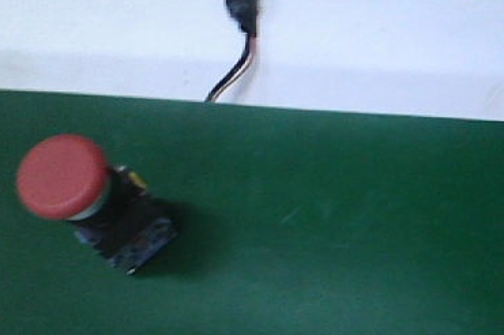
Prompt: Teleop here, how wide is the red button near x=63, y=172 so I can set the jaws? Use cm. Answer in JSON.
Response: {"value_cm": 3.8}

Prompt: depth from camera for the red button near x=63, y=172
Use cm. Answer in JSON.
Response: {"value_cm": 28.1}

